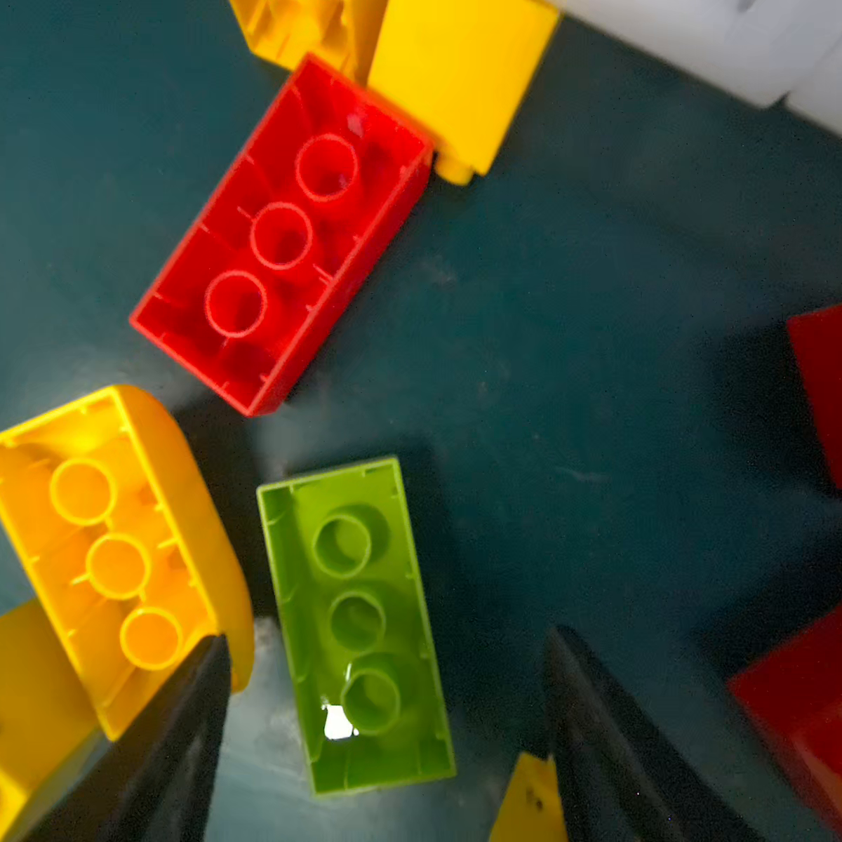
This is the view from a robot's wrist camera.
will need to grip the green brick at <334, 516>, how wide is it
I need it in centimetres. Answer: 3.2
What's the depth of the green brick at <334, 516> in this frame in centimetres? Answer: 10.3
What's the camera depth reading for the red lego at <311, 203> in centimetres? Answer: 10.0
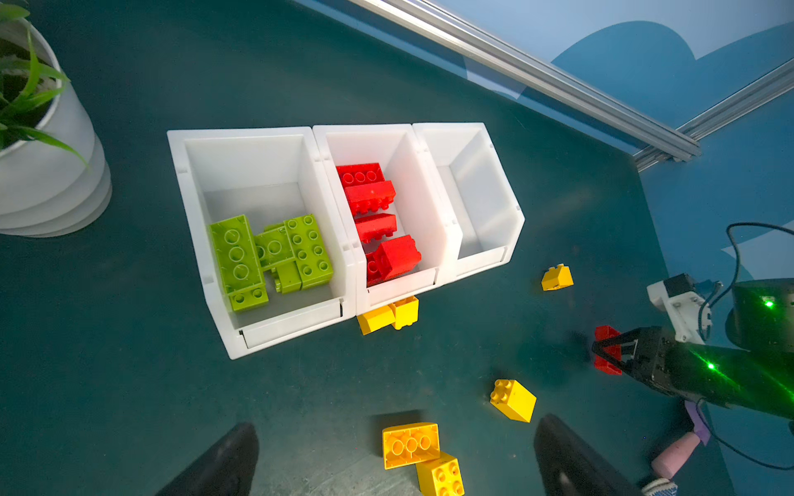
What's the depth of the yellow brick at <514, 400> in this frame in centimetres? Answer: 33.9
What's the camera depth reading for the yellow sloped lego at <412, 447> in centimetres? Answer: 29.2
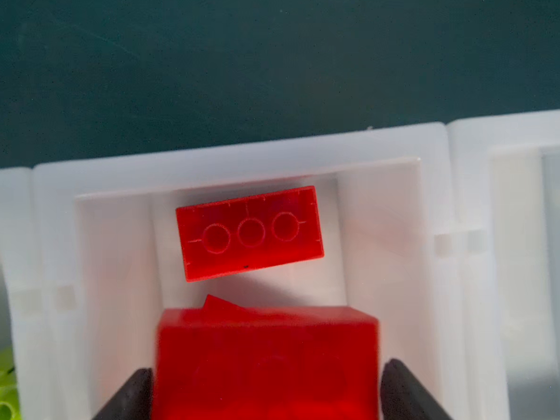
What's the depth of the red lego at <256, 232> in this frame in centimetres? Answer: 14.0
